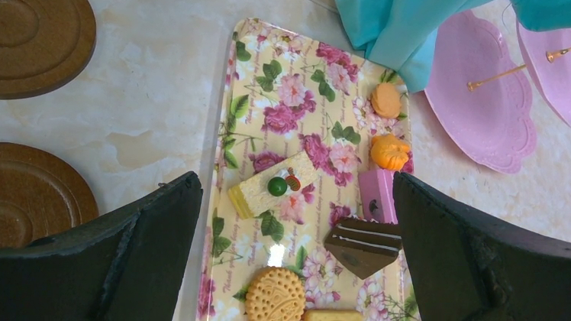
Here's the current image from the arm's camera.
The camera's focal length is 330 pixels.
**Would you disagree or agree that, from the camera's view, the pink snack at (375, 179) is not on the gripper's left?**
agree

**Were the orange cookie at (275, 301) swapped with the pink snack, would the orange cookie move toward the left side of the frame?**
no

**Is the brown saucer at (30, 19) closer to the image's left edge than to its right edge?**
yes

**Suppose the image is a map with north at the top. Is the pink snack north of the orange cookie?**
yes

**Measuring sideways from the brown saucer at (30, 19), which edge of the frame, left or right, could a ruler reach in the shortest distance?**
left

